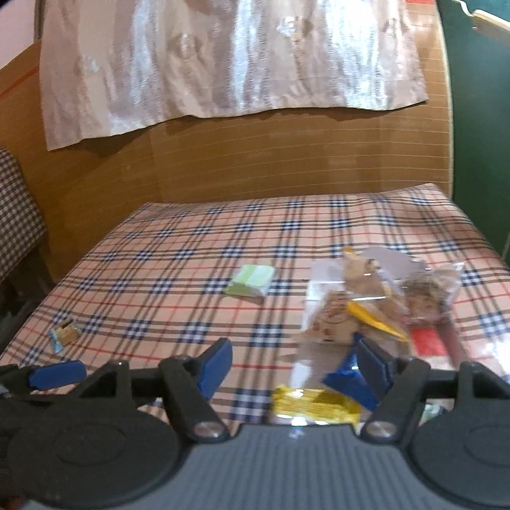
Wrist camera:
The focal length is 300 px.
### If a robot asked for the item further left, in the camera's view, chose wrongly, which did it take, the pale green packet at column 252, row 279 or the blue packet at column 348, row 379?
the blue packet

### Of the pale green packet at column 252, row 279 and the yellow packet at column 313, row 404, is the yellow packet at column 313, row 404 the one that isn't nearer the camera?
no

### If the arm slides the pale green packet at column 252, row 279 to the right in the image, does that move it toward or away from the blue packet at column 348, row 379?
toward

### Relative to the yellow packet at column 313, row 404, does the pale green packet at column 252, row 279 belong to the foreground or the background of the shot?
the background

